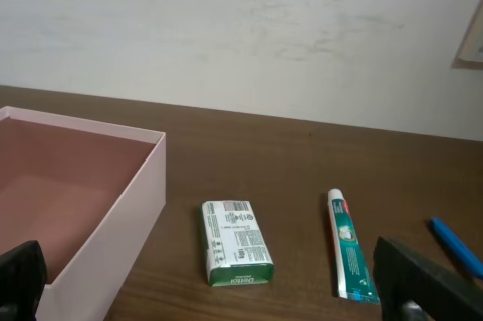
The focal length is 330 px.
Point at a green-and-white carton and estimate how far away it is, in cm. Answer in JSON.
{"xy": [238, 257], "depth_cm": 28.1}
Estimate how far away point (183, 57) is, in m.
0.60
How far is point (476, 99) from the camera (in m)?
0.56
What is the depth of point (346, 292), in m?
0.28
